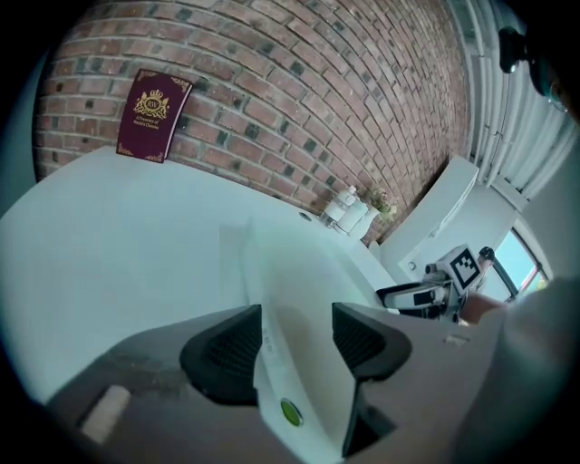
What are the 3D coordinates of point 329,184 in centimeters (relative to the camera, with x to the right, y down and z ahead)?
(15.6, -22.0, 56.8)

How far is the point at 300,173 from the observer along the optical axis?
0.486m

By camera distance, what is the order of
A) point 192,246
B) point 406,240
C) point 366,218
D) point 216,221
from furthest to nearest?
point 406,240
point 366,218
point 216,221
point 192,246

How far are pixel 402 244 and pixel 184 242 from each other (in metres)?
1.362

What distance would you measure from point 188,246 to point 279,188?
392 mm

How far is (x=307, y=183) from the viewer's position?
0.528 meters

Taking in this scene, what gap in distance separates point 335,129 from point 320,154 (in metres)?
0.108

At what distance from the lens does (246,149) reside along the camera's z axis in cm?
36.3

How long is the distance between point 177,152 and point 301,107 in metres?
0.386

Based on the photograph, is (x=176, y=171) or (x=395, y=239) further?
(x=395, y=239)

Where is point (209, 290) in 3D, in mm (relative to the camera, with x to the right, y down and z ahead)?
(-104, 69, 148)

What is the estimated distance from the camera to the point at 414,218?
3.064 feet

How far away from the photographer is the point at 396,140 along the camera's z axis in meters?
0.504

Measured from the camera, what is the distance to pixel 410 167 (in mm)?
669

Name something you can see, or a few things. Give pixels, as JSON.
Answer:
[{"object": "round green sticker", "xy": [291, 411]}]

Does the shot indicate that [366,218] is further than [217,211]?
Yes

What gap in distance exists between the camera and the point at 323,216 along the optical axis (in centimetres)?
58.1

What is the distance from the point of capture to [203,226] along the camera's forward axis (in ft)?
0.711
